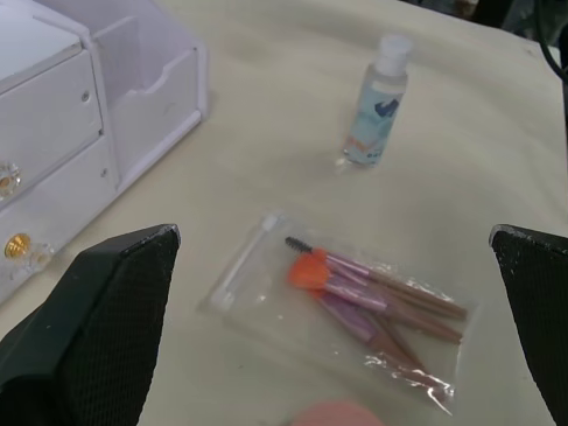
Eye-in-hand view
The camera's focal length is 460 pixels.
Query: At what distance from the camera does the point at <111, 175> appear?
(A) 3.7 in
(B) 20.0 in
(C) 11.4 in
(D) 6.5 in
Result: C
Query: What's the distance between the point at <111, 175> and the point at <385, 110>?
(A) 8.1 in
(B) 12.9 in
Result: A
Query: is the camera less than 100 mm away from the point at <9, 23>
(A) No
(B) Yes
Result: A
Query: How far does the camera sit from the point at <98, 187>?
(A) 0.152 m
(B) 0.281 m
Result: B
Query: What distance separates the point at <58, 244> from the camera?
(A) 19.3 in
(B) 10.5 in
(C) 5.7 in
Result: B
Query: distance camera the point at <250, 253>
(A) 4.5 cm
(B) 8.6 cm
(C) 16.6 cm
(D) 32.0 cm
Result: D
